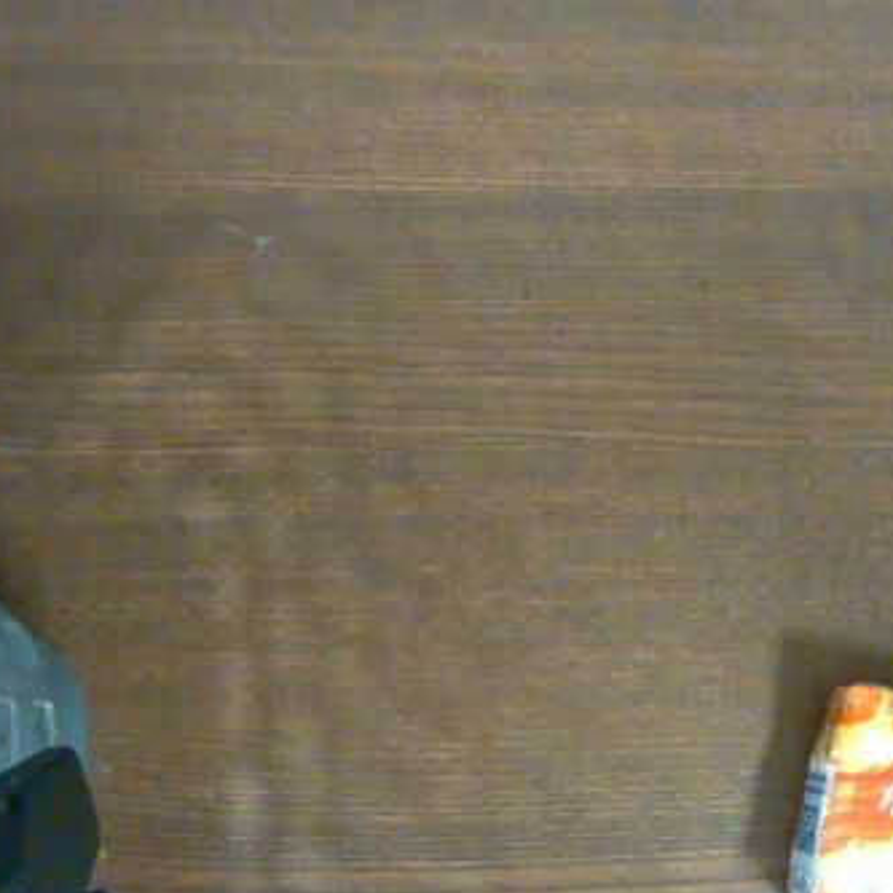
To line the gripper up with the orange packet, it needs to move 11 centimeters to the right.
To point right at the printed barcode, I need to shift 9 centimeters to the right and 16 centimeters down.
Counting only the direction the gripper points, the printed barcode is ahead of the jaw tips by 12 centimeters.
